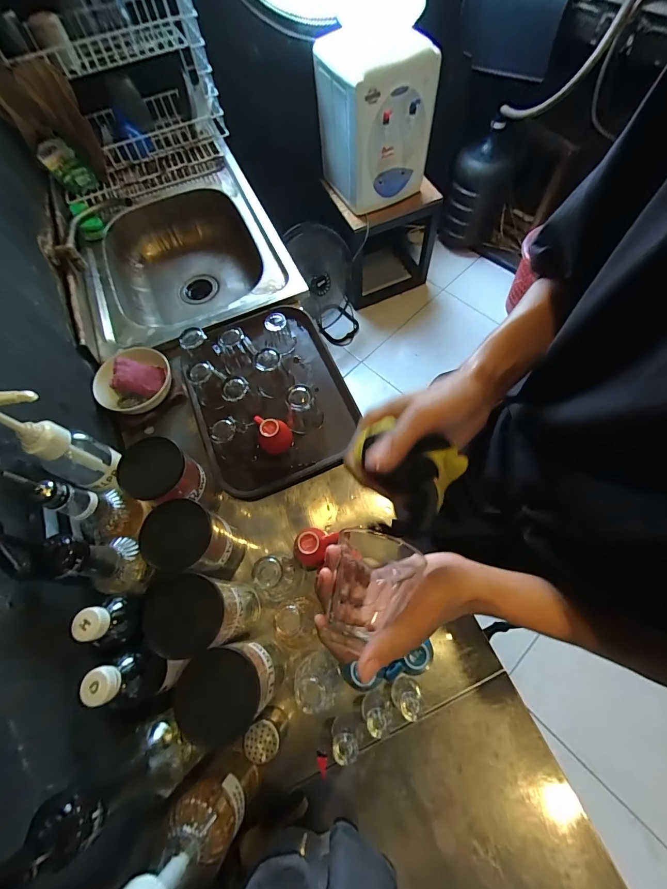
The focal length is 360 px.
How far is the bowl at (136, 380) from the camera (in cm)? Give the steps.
Edges: (92, 383), (172, 382)
Real size: about 16.2 cm
Apparent size = sqrt((172 - 92)^2 + (383 - 382)^2) = 80 px
Distance = focal length * real size / apparent size = 360 * 16.2 / 80 = 72.9 cm
